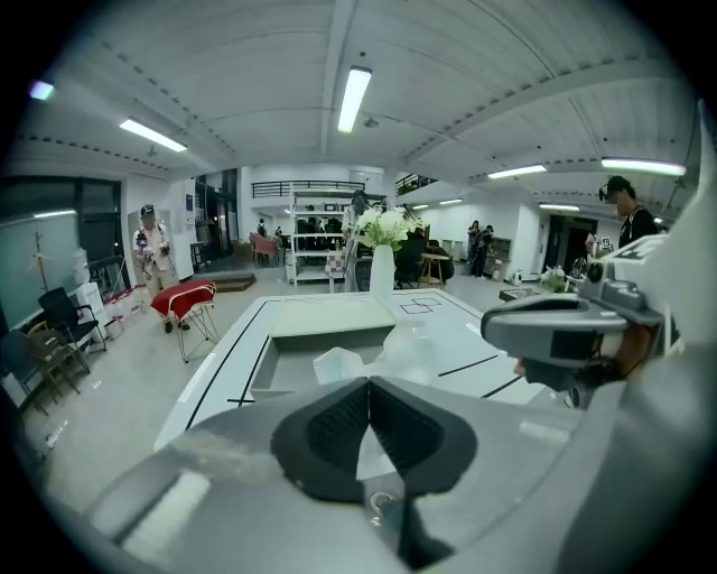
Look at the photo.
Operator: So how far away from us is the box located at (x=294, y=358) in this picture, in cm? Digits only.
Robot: 29.3
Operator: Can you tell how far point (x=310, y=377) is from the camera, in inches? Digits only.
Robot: 10.5
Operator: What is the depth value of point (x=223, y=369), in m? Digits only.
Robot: 0.253
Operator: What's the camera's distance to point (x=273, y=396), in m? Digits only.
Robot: 0.171
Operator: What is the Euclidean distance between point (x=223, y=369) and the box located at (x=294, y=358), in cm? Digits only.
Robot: 14.4
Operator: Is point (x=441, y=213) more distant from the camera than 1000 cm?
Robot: nope
